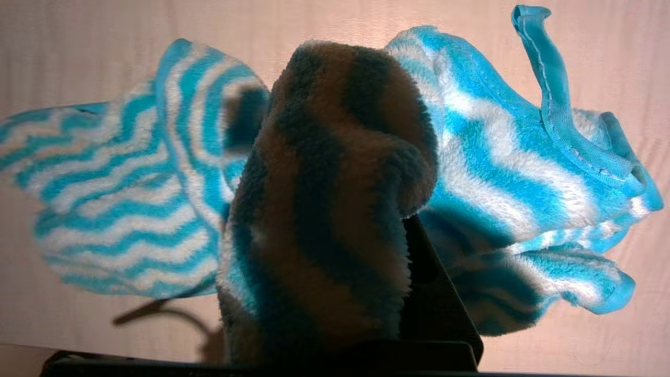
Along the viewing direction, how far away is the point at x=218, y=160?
about 194 millimetres

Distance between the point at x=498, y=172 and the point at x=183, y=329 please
about 222 millimetres

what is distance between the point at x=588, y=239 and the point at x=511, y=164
about 77 millimetres

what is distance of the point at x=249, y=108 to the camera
about 193 millimetres

